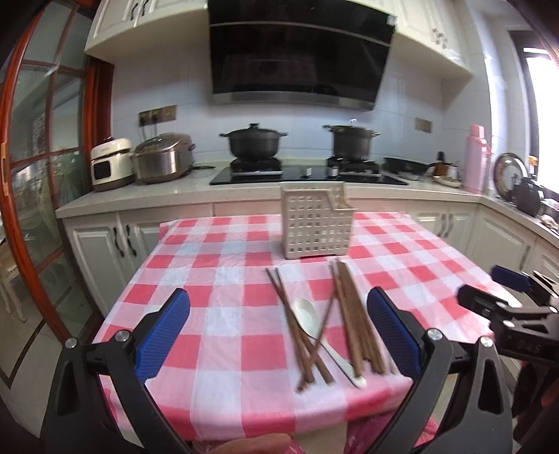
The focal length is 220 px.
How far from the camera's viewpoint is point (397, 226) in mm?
613

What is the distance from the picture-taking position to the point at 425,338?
6.4 centimetres

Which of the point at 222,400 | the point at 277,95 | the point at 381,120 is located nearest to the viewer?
the point at 222,400

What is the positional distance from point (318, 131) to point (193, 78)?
0.806 metres

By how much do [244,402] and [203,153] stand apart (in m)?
1.211

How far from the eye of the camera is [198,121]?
105.3 cm

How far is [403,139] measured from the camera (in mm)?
1209

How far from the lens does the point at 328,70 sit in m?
0.852

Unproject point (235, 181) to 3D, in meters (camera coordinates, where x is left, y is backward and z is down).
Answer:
(0.149, -0.731, -0.170)

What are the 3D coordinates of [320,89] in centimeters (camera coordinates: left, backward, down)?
(-21.8, -94.4, -73.5)

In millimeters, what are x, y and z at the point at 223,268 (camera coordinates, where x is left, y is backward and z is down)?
(108, -414, 76)

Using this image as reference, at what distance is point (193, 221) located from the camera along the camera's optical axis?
65.7 cm

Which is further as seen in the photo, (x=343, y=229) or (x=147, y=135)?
(x=147, y=135)

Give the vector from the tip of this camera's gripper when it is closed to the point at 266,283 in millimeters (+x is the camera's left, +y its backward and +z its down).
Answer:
(20, -242, 59)

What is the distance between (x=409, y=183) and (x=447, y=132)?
3.066 ft

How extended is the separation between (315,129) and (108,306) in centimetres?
151.3

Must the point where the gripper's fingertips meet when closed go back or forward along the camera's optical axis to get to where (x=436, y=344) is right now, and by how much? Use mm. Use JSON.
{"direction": "back", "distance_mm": 73}

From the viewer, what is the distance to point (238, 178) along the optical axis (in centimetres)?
77.4

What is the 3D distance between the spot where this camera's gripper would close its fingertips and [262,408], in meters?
0.156

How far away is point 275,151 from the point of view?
0.884 metres

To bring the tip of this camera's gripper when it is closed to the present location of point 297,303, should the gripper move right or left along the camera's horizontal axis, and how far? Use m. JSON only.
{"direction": "right", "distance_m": 0.027}

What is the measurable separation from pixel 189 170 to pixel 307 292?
2.921 ft

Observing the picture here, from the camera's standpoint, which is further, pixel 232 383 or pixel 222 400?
pixel 232 383

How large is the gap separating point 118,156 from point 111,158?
0.039 m

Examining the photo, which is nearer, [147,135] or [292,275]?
[292,275]

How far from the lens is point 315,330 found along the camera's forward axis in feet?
0.867

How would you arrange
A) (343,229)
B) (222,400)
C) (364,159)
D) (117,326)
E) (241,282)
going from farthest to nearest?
1. (364,159)
2. (343,229)
3. (241,282)
4. (117,326)
5. (222,400)
